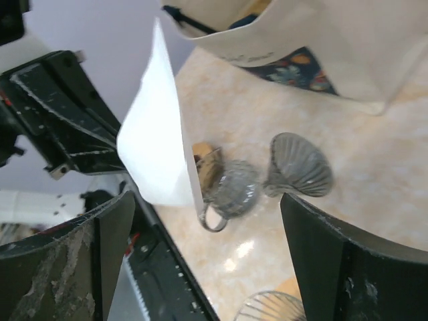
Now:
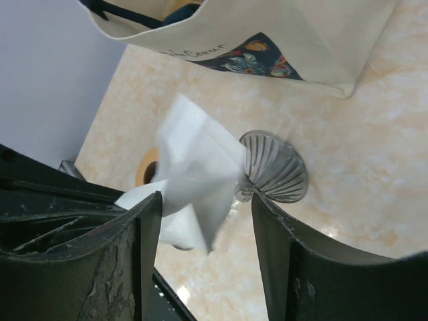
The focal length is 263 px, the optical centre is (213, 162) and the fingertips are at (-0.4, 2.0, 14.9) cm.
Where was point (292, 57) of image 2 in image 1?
[331, 72]
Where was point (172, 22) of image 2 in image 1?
[236, 27]
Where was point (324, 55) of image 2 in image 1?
[360, 72]
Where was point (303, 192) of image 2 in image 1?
[325, 192]
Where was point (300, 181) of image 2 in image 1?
[324, 183]
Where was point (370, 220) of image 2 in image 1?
[386, 225]
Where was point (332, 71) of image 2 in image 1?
[366, 88]
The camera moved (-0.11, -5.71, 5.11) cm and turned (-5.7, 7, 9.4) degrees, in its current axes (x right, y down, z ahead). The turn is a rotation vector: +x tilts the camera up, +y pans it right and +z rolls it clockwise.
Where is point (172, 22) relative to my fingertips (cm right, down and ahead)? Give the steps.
Same point in image 1: (236, 27)
Lens distortion: small
Without the rotation = (236, 27) rotated by (5.7, -7, -9.4) degrees = (178, -8)
Parallax in y = -8 - 22 = -30 px
Pixels from centre = -8 - 162 = -170 px
Depth = (focal length * move down - pixels from centre * move ahead) / parallax = (263 * (-5.71) - (-170) * 5.11) / (-30) = (-1501.73 - (-868.7)) / (-30) = -633.03 / (-30) = 21.1 cm
Right of the camera ~ -3.4 cm
Down from the camera ~ -11.4 cm
Offset = (right, down, depth) - fingertips = (-3.4, -11.4, 21.1) - (-0.4, 2.0, 14.9) = (-3.0, -13.4, 6.2) cm
Between the fingers? no
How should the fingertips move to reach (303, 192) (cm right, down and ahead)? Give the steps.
Same point in image 1: (325, 192)
Lens distortion: small
Without the rotation = (325, 192) rotated by (5.7, -7, -9.4) degrees = (290, 150)
Parallax in y = 150 - 192 = -42 px
Pixels from centre = 150 - 162 = -12 px
Depth = (focal length * move down - pixels from centre * move ahead) / parallax = (263 * (-5.71) - (-12) * 5.11) / (-42) = (-1501.73 - (-61.32)) / (-42) = -1440.41 / (-42) = 34.3 cm
Right of the camera = (x - centre x) * depth / focal length = (303 - 213) * 34.3 / 263 = 11.7 cm
Down from the camera = (y - centre y) * depth / focal length = (192 - 162) * 34.3 / 263 = 3.9 cm
Offset = (right, down, depth) - fingertips = (11.7, 3.9, 34.3) - (-0.4, 2.0, 14.9) = (12.1, 1.9, 19.4) cm
Between the fingers? no
